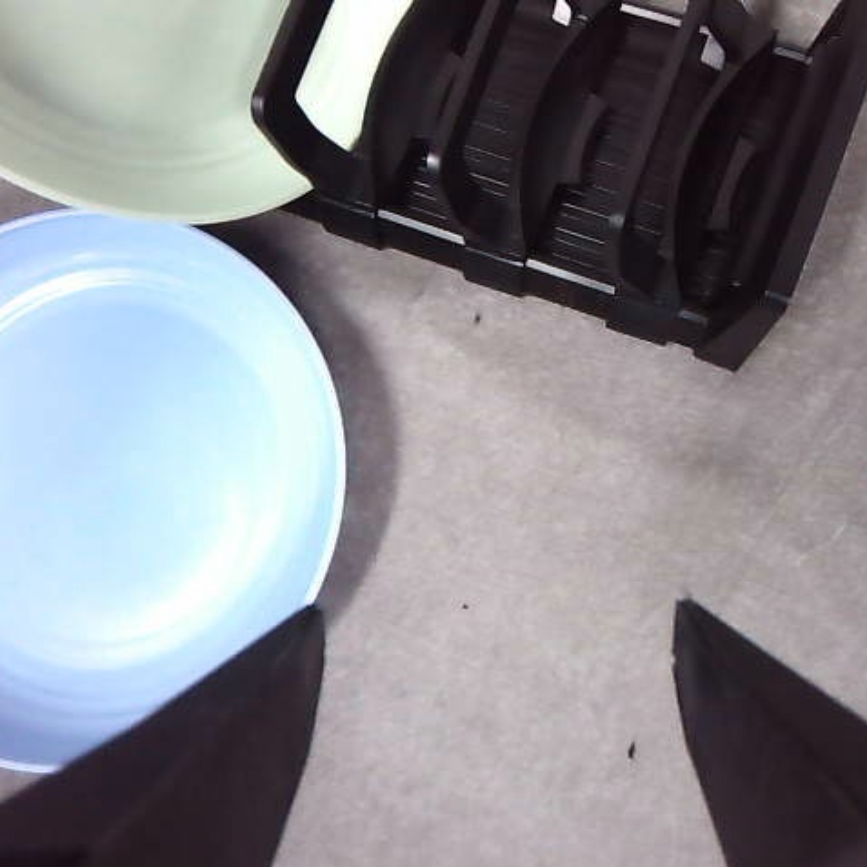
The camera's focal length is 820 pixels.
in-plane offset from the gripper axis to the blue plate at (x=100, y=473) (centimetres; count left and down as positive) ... (+14.9, +5.4)
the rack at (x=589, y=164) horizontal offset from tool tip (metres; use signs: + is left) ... -0.035
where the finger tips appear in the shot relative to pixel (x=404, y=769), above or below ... above
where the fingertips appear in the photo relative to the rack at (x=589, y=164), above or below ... below
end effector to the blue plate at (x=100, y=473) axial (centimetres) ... 17.9
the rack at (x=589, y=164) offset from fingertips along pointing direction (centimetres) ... 21.5
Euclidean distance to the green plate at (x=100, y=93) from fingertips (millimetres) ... 247
